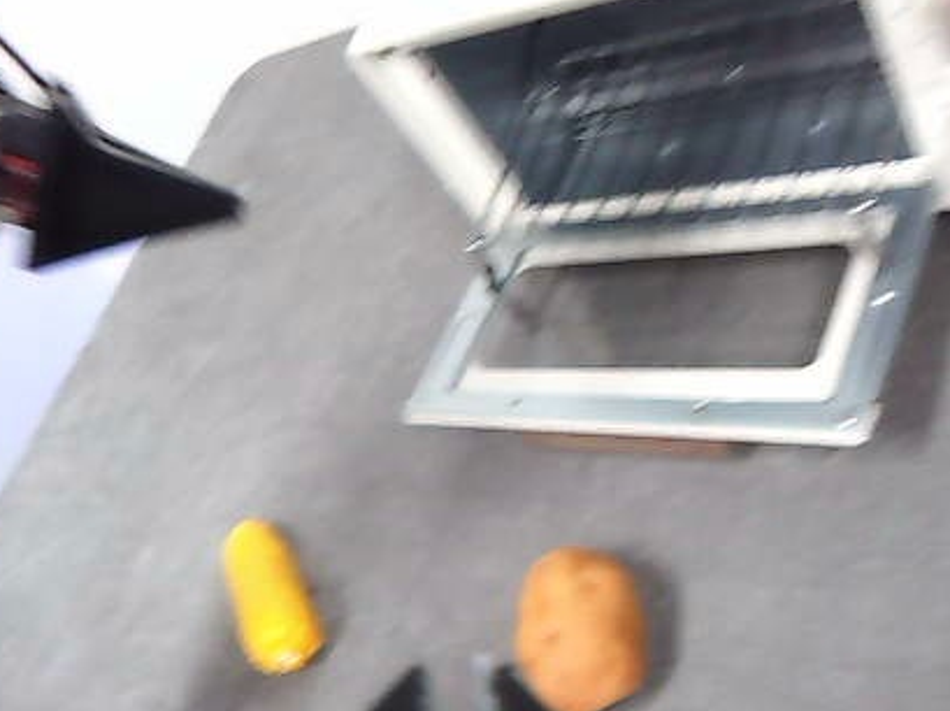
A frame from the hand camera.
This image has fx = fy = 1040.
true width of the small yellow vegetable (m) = 0.050
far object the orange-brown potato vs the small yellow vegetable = small yellow vegetable
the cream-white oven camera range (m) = 0.637
